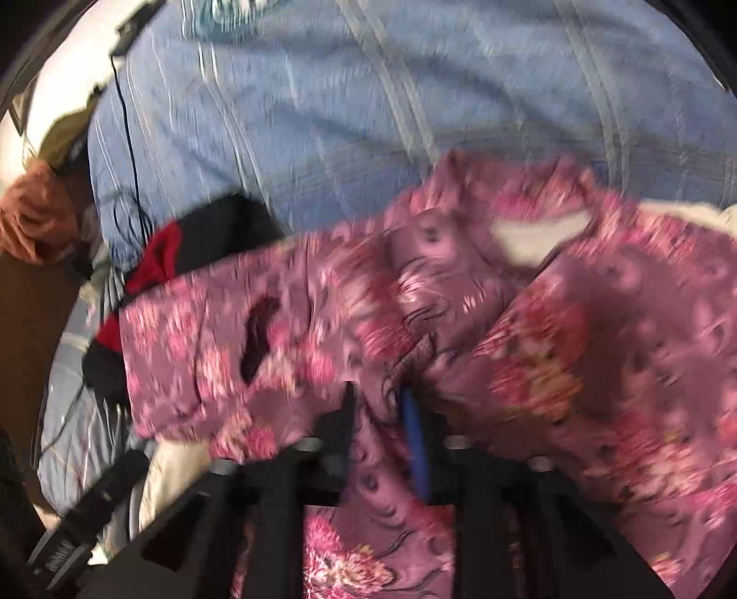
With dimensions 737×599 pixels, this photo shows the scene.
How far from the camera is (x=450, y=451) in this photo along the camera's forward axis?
0.242 ft

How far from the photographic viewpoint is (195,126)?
0.584 ft

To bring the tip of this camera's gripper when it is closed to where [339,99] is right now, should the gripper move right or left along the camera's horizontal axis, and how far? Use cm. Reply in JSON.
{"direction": "left", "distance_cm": 2.3}

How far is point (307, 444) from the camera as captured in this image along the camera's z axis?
78 millimetres

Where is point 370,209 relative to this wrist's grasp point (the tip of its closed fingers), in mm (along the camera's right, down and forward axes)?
(-3, -112, 66)

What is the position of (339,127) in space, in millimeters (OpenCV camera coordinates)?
(-23, -126, 161)

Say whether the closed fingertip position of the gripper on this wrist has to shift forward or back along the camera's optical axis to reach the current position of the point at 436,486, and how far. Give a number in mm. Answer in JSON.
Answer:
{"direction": "back", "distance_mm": 66}

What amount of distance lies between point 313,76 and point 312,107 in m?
0.03

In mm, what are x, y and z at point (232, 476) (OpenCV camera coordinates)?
(-38, 43, 60)

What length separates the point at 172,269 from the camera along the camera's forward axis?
218 mm

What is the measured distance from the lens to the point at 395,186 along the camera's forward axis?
0.588 ft

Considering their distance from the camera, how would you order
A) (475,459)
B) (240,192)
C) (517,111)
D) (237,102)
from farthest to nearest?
1. (240,192)
2. (237,102)
3. (517,111)
4. (475,459)

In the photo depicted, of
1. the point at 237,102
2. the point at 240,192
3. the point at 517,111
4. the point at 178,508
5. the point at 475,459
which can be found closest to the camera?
the point at 178,508

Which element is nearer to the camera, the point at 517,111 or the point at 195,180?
the point at 517,111

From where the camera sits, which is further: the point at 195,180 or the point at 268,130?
the point at 195,180

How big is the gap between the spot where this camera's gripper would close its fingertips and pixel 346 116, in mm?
171

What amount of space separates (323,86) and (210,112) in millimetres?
111

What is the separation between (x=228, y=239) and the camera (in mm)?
195

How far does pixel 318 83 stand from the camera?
0.14 metres

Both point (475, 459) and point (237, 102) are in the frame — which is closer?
point (475, 459)

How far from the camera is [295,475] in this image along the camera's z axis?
6.4 centimetres

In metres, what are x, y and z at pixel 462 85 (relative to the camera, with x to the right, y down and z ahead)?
(0.054, -0.139, 0.125)

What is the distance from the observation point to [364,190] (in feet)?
0.61

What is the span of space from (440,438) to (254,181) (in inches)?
8.77

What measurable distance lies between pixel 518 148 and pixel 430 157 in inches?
2.29

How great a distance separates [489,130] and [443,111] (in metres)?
0.03

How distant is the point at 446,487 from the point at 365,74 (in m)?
0.21
